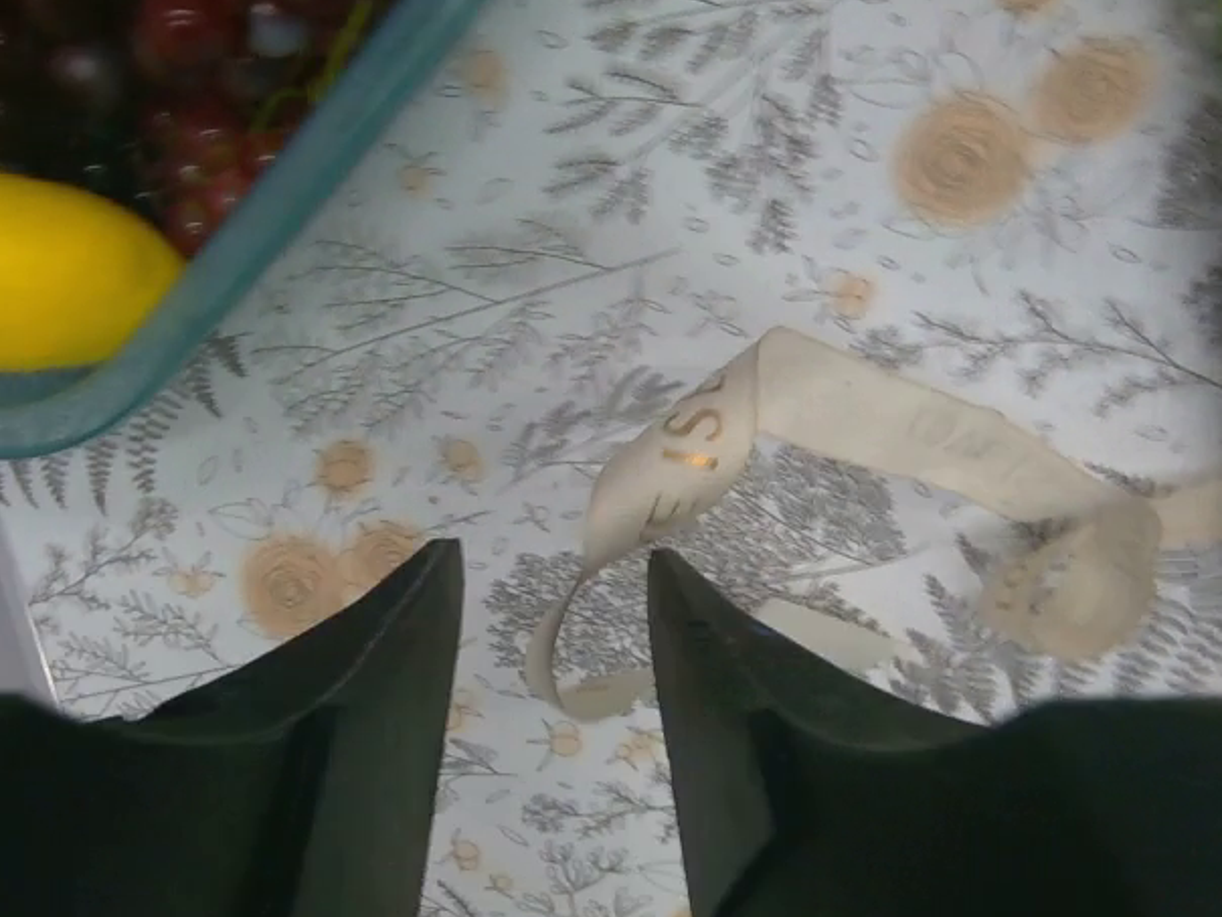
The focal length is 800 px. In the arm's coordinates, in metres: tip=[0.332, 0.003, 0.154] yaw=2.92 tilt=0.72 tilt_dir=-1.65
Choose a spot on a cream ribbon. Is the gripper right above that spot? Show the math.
Cream ribbon: at (1071, 598)
Where the gripper would land: (602, 450)
Offset right in the picture ≈ 0.162 m
Offset up in the picture ≈ -0.046 m
Picture right, in the arm's axes = (cos(yaw), sin(yaw)) = (cos(2.92), sin(2.92)) = (-0.976, 0.220)
Picture up, in the arm's axes = (-sin(yaw), cos(yaw)) = (-0.220, -0.976)
Move = offset right · picture right + offset up · picture up = 0.162 · (-0.976, 0.220) + (-0.046) · (-0.220, -0.976) = (-0.148, 0.081) m
New position = tip + move = (0.332, 0.003) + (-0.148, 0.081) = (0.184, 0.084) m
Distance to move = √((-0.148)² + 0.081²) = 0.169 m
Lined up (within 0.02 m)? 0.169 ≥ 0.02, so no
